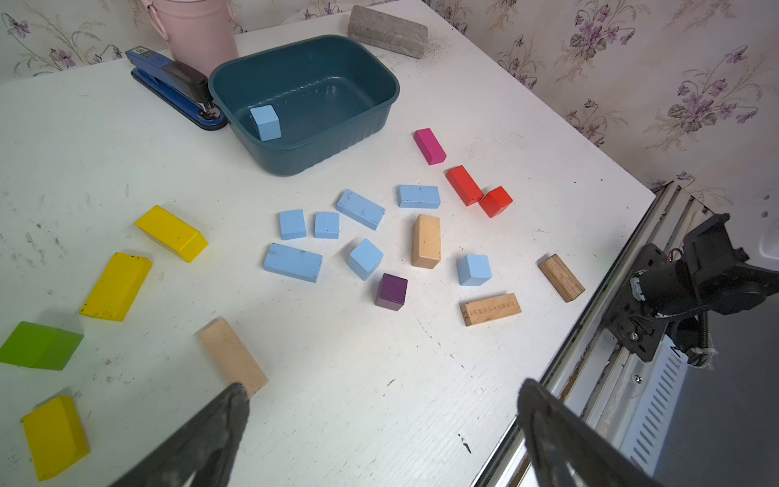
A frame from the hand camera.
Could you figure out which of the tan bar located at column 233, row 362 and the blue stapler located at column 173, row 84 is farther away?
the blue stapler
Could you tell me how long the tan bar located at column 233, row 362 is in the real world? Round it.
approximately 8 centimetres
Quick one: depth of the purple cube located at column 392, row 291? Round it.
approximately 31 centimetres
